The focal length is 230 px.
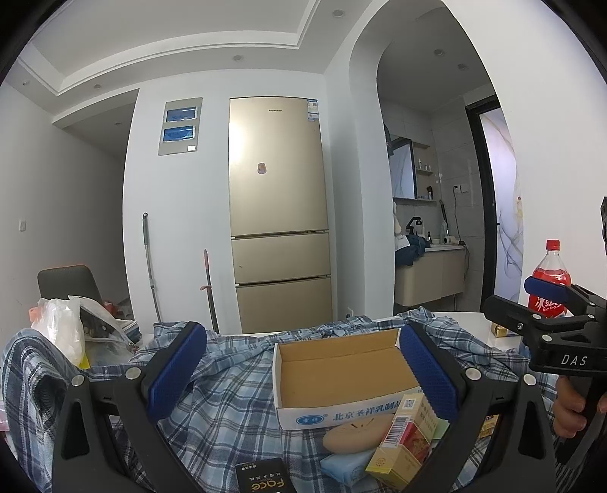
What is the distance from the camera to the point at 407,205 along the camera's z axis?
1.97 meters

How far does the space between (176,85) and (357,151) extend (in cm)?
164.7

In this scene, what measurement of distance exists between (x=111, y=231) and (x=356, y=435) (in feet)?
12.39

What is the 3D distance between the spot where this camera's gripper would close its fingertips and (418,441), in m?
0.17

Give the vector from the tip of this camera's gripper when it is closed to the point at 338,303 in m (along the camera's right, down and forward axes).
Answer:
(0.285, 0.356, 1.754)

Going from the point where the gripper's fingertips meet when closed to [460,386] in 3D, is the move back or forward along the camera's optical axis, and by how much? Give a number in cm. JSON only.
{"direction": "back", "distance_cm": 7.4}

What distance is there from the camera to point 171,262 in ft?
5.03

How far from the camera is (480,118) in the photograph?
4.528 ft

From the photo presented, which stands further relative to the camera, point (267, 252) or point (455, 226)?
point (455, 226)

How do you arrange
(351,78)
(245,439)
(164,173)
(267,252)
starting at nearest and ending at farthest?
1. (245,439)
2. (267,252)
3. (351,78)
4. (164,173)

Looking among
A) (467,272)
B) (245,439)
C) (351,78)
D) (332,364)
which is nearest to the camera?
(245,439)

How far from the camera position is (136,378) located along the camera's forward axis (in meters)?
0.06

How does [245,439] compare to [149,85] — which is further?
[149,85]

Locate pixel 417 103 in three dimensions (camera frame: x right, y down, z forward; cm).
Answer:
(120.4, -160.3, 185.2)

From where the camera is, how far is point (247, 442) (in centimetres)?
20.1

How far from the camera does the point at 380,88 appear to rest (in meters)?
1.71

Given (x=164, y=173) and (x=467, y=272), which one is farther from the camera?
(x=467, y=272)

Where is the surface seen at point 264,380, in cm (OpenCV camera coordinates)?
(-6.4, 20.4, 34.1)

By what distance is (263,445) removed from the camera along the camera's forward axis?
0.20 meters

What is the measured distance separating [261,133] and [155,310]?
1.48 m

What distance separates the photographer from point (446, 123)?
1.78m

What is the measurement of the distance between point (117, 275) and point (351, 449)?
148.59 inches

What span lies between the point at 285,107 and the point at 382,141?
2.273 feet

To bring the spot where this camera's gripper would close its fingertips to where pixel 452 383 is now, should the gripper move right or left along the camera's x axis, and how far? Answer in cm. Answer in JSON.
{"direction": "right", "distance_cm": 5.2}

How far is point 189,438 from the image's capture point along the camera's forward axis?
180mm

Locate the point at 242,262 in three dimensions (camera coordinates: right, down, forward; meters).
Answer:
(-0.315, 0.033, 1.179)

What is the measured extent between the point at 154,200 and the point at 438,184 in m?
2.60
